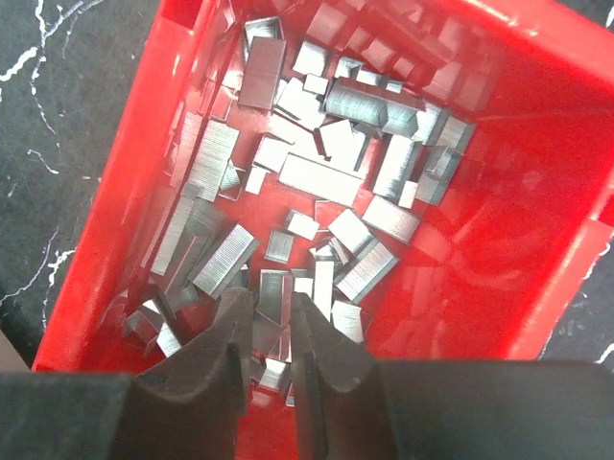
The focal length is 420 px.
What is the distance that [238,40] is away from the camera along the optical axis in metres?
0.151

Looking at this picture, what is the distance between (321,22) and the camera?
0.467 feet

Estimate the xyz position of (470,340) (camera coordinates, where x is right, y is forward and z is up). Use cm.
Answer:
(5.0, 13.0, -3.4)

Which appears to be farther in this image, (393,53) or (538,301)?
(393,53)

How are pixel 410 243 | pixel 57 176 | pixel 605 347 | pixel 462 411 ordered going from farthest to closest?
1. pixel 605 347
2. pixel 410 243
3. pixel 57 176
4. pixel 462 411

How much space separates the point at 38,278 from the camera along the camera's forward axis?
0.163m

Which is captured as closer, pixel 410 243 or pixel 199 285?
pixel 199 285

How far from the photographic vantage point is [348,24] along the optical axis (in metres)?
0.137

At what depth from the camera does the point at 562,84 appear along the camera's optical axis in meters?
0.113

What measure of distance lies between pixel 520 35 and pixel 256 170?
0.092m

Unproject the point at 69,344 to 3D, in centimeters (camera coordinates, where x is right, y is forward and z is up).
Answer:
(-5.6, 9.3, -2.7)

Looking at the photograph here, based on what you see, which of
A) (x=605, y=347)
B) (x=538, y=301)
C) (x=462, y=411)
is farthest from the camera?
(x=605, y=347)

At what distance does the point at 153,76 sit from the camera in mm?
83

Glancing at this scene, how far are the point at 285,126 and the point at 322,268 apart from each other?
59 mm

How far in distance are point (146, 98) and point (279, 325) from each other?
0.375 feet

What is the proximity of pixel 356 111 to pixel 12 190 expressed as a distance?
137 mm

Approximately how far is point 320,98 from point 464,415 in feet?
0.455

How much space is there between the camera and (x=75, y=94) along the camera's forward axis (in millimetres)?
151

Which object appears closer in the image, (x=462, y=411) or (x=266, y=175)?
(x=462, y=411)

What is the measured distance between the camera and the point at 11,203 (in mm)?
155

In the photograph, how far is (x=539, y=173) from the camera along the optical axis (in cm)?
13.0

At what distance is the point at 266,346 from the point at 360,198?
74 millimetres

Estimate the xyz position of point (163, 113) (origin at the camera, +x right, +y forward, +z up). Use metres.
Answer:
(-0.030, 0.085, 0.024)
